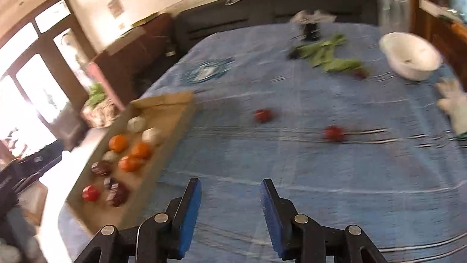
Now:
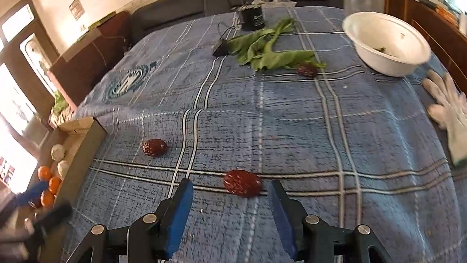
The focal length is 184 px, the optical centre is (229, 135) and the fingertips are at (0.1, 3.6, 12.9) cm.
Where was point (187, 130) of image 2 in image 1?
[289, 104]
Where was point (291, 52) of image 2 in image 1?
[348, 60]
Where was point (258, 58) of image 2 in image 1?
[327, 62]
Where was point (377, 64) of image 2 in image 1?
[404, 71]
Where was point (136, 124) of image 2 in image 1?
[236, 100]
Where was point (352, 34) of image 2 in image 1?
[386, 49]
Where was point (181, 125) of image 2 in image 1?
[281, 102]
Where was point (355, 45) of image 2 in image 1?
[388, 57]
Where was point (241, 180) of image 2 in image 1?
[336, 132]
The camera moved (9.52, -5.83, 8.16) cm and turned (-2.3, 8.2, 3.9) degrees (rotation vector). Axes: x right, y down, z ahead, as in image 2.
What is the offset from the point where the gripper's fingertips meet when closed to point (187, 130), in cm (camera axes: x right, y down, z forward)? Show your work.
In image 1: (289, 104)
Lens distortion: small
With the camera's turn undone = (289, 104) rotated by (2.3, -8.2, -3.9) degrees = (259, 95)
Disparity in x = 259 - 187 = 72 px
Pixels from centre = 259 - 229 = 30 px
Depth = (focal length * move right - pixels from centre * move ahead) / disparity = (184 * 9.52 - 30 * 8.16) / 72 = (1751.68 - 244.8) / 72 = 1506.88 / 72 = 20.9 cm
Right of the camera ≈ -4.9 cm
Down from the camera ≈ -0.6 cm
From the fingertips = (right, down, depth) - fingertips = (-4.9, -0.6, 20.9) - (0.1, 3.6, 12.9) = (-5.0, -4.2, 8.0) cm
Between the fingers? no
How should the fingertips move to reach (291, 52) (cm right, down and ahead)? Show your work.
In image 1: (348, 60)
Lens distortion: too large to triangulate
Estimated depth ≈ 23.0 cm
Right of the camera ≈ 8.8 cm
Down from the camera ≈ -11.7 cm
From the fingertips = (right, down, depth) - fingertips = (8.8, -11.7, 23.0) - (0.1, 3.6, 12.9) = (8.7, -15.3, 10.1) cm
Between the fingers? no
